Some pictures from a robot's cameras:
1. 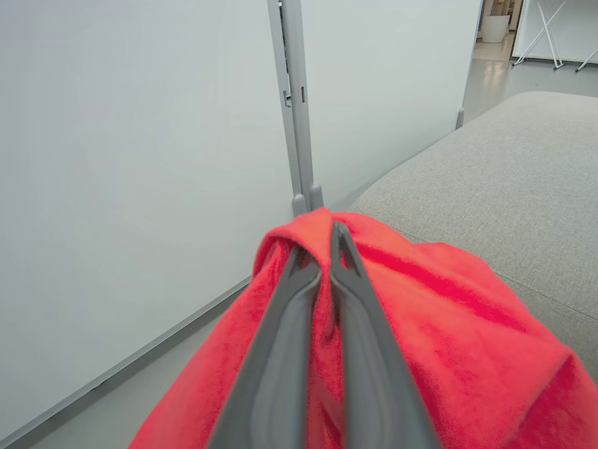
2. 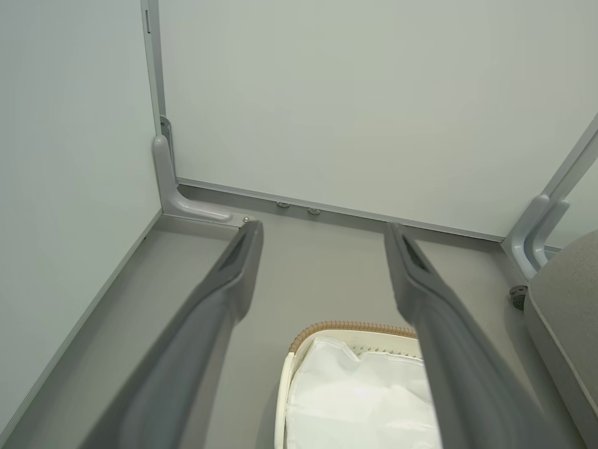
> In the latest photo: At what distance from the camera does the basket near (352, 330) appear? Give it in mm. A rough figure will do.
471
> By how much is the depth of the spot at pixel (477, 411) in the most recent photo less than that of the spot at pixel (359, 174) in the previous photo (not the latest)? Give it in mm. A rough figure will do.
939
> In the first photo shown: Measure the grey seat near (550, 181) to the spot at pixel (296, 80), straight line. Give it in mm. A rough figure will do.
556
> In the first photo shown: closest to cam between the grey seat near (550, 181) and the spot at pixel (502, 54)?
grey seat near (550, 181)
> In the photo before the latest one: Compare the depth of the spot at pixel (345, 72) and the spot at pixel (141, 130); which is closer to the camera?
spot at pixel (141, 130)
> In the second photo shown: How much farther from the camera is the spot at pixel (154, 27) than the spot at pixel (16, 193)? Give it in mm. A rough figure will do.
252
